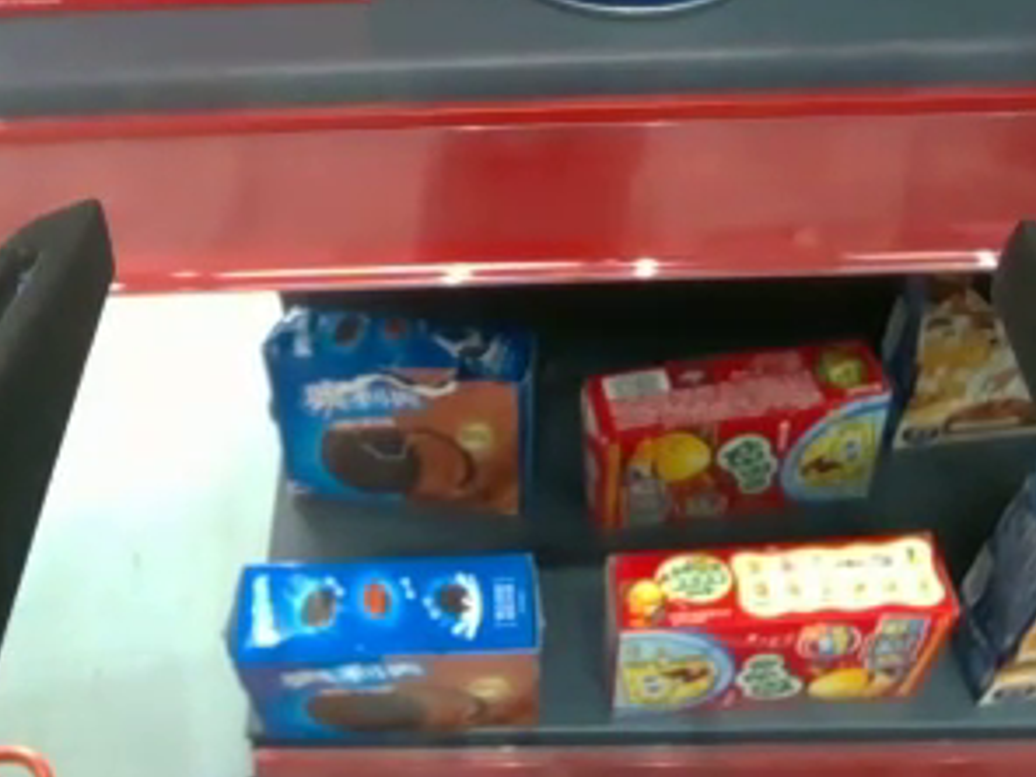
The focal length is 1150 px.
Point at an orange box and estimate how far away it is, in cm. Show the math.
Pixel: (754, 624)
Edges: (609, 636), (958, 611)
Apparent size = sqrt((958 - 609)**2 + (636 - 611)**2) = 350 px
True size ~ 14.2 cm
Depth = focal length * true size / apparent size = 1150 * 14.2 / 350 = 46.7 cm
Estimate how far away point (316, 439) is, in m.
0.571
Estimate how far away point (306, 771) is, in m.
0.504
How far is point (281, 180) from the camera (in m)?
0.233
